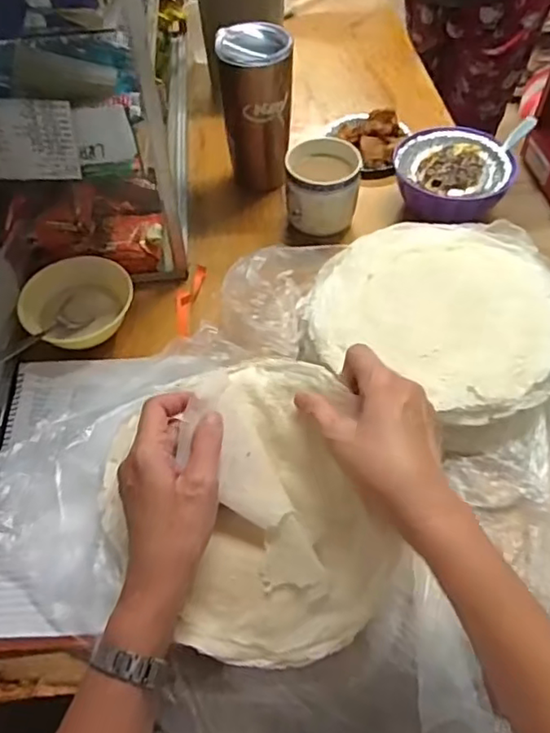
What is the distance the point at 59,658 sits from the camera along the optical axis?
0.46 meters

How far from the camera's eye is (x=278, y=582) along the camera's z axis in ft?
1.47

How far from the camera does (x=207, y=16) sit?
2.762 feet

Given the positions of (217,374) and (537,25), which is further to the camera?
(537,25)

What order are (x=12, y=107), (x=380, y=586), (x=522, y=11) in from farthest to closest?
(x=522, y=11), (x=12, y=107), (x=380, y=586)

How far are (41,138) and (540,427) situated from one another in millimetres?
510

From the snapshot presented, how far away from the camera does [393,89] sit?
0.90 m

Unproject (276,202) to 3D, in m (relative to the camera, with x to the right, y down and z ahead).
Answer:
(0.001, -0.216, 0.756)

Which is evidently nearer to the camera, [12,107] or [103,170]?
[12,107]

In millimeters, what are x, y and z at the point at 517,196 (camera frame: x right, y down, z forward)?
(766, -546, 1872)

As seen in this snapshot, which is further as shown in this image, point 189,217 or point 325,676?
point 189,217

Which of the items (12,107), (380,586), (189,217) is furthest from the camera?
(189,217)

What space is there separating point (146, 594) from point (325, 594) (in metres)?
0.12

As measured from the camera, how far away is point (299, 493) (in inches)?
18.30

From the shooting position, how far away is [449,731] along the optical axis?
15.92 inches

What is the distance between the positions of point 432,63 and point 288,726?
150.7 centimetres

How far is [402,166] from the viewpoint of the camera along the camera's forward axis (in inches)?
27.63

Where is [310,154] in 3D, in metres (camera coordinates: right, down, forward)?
(0.040, -0.250, 0.677)

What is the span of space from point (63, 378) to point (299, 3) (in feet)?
3.03

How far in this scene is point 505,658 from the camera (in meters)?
0.36

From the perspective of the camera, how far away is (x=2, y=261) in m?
0.57

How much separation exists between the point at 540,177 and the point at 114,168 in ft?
5.69

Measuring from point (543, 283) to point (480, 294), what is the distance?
0.196ft
